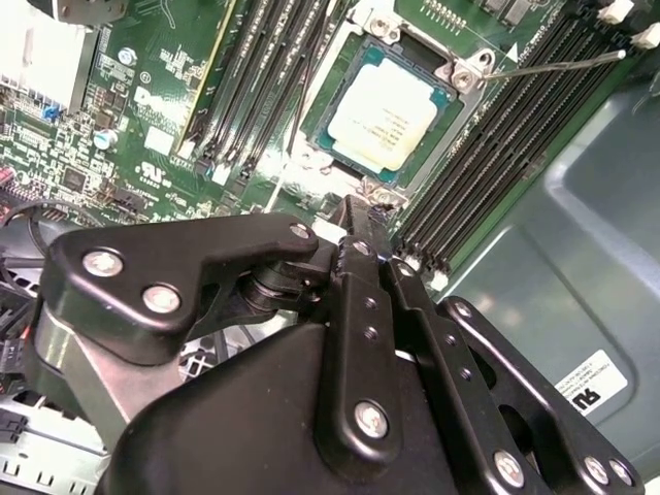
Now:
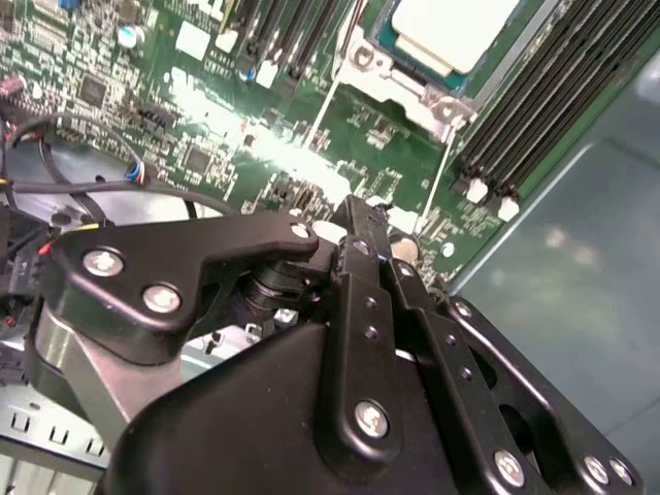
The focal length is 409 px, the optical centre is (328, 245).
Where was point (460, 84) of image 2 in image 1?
[392, 178]
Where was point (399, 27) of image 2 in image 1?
[334, 135]
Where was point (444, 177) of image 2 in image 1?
hidden
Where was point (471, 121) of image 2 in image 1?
[404, 207]
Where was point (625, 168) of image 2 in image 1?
[529, 257]
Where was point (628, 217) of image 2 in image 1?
[525, 304]
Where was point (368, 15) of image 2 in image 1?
[308, 123]
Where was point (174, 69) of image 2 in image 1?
[144, 163]
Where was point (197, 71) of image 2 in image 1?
[164, 164]
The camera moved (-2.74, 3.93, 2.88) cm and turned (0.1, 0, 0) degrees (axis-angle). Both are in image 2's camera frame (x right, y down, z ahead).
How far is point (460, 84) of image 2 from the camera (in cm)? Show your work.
Same point in image 1: (392, 178)
Lens distortion: small
With the camera's turn undone = (392, 178) rotated by (-0.1, 0, 0) degrees = (392, 179)
Shift in y = 179 - 84 = 95 px
Pixels from centre = 179 - 245 = -66 px
Depth = (focal length * move down - pixels from centre * move ahead) / shift = (409 * 3.93 - (-66) * 2.88) / 95 = (1607.37 - (-190.08)) / 95 = 1797.45 / 95 = 18.9 cm
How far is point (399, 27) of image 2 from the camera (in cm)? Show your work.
Same point in image 1: (334, 135)
Lens distortion: small
With the camera's turn undone = (334, 135) rotated by (-0.1, 0, 0) degrees = (334, 136)
Shift in y = 136 - 27 = 109 px
Pixels from centre = 136 - 245 = -109 px
Depth = (focal length * move down - pixels from centre * move ahead) / shift = (409 * 3.93 - (-109) * 2.88) / 109 = (1607.37 - (-313.92)) / 109 = 1921.29 / 109 = 17.6 cm
